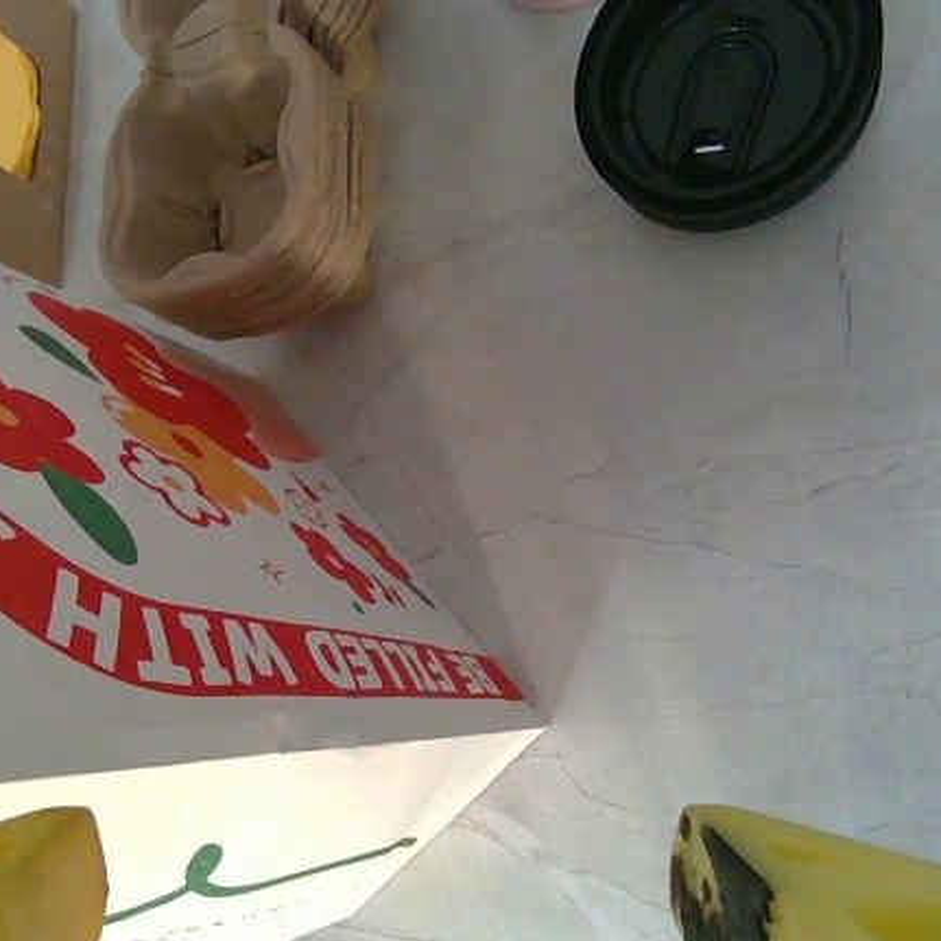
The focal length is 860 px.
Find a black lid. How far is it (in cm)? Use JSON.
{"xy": [719, 108], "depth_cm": 28.3}
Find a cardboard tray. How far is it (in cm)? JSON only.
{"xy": [20, 212], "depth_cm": 47.3}
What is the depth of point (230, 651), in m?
0.18
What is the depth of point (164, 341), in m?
0.34
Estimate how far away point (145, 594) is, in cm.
16.5
